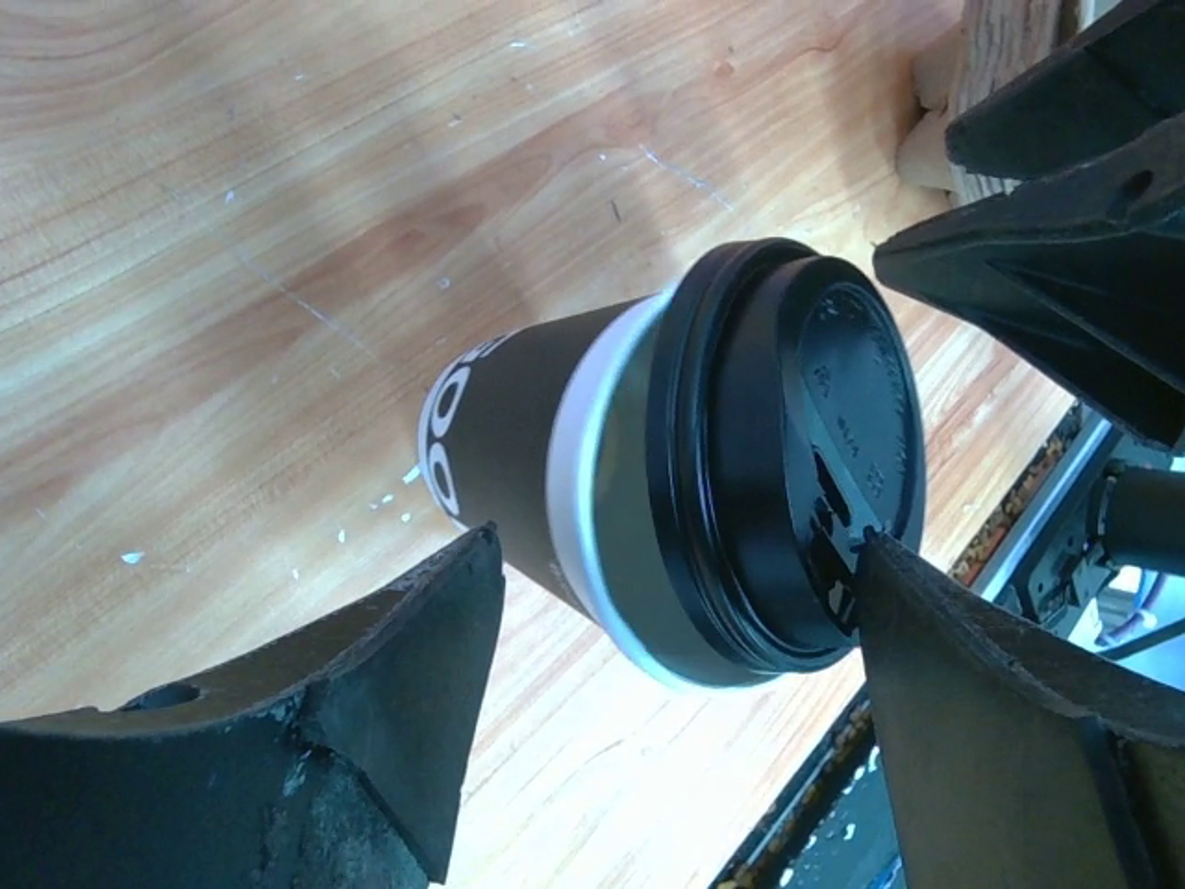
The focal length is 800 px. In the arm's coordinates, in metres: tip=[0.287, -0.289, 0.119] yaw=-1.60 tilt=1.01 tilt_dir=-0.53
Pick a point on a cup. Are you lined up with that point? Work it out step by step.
Cup: at (674, 434)
Going straight down, the gripper lands at: (679, 545)
Error right in the picture ≈ -0.009 m
Error up in the picture ≈ 0.021 m
Picture right, in the arm's axes = (cos(yaw), sin(yaw)) = (cos(-1.60), sin(-1.60)) = (-0.029, -1.000)
Picture up, in the arm's axes = (-sin(yaw), cos(yaw)) = (1.000, -0.029)
Move = error right × picture right + error up × picture up = -0.009 × (-0.029, -1.000) + 0.021 × (1.000, -0.029) = (0.021, 0.008) m
New position = tip + move = (0.287, -0.289) + (0.021, 0.008) = (0.308, -0.281) m
Distance to move = √(0.021² + 0.008²) = 0.022 m
Lined up (within 0.02 m)? 0.022 ≥ 0.02, so no
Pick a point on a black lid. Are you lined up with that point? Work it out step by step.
Black lid: at (784, 436)
Going straight down, the gripper lands at: (679, 545)
Error right in the picture ≈ 0.003 m
Error up in the picture ≈ 0.021 m
Picture right, in the arm's axes = (cos(yaw), sin(yaw)) = (cos(-1.60), sin(-1.60)) = (-0.029, -1.000)
Picture up, in the arm's axes = (-sin(yaw), cos(yaw)) = (1.000, -0.029)
Move = error right × picture right + error up × picture up = 0.003 × (-0.029, -1.000) + 0.021 × (1.000, -0.029) = (0.021, -0.004) m
New position = tip + move = (0.287, -0.289) + (0.021, -0.004) = (0.308, -0.293) m
Distance to move = √(0.021² + (-0.004)²) = 0.021 m
Lined up (within 0.02 m)? 0.021 ≥ 0.02, so no
